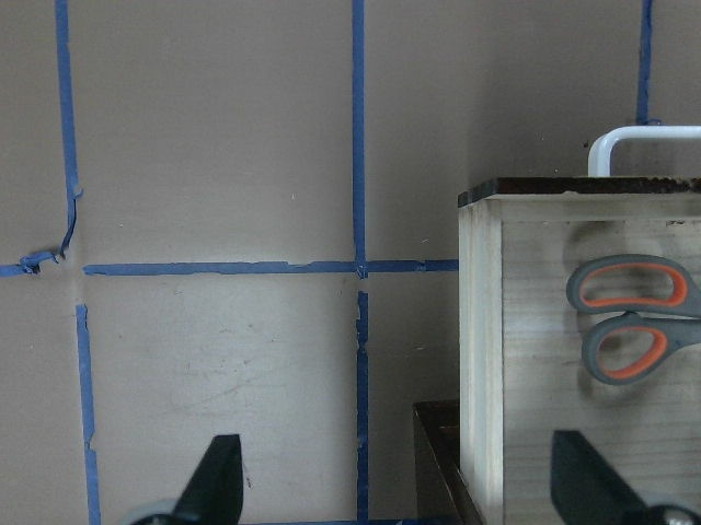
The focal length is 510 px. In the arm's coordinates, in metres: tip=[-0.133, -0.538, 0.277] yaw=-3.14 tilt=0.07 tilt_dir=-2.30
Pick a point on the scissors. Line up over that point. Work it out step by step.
Scissors: pixel (673, 334)
Going straight down, the gripper lands at: (354, 310)
Error right in the picture ~ 0.203 m
Error up in the picture ~ -0.002 m
Picture right, in the arm's axes = (cos(yaw), sin(yaw)) = (cos(-3.14), sin(-3.14)) = (-1.000, -0.002)
Picture up, in the arm's axes = (-sin(yaw), cos(yaw)) = (0.002, -1.000)
Move = error right * picture right + error up * picture up = 0.203 * (-1.000, -0.002) + (-0.002) * (0.002, -1.000) = (-0.203, 0.002) m
Goal = tip + move = (-0.133, -0.538) + (-0.203, 0.002) = (-0.336, -0.536) m
Distance to move = sqrt((-0.203)**2 + 0.002**2) = 0.203 m
Lined up already (within 0.02 m)? 0.203 >= 0.02, so no
